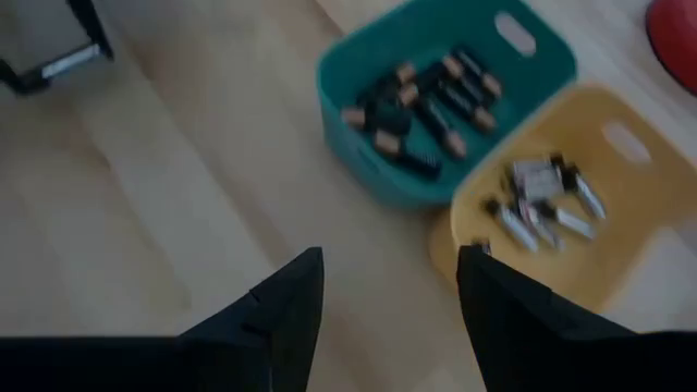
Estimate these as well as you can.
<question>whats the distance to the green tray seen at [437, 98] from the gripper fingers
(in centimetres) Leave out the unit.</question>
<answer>18.3</answer>
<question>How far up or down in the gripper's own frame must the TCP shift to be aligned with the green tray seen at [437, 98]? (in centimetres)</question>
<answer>3.3 up</answer>
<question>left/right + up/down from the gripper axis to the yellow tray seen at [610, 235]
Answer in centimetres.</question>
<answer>16.5 right / 5.2 down</answer>
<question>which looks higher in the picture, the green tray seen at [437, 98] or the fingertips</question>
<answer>the green tray seen at [437, 98]</answer>
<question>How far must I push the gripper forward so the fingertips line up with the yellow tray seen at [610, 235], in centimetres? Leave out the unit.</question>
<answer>11.9</answer>
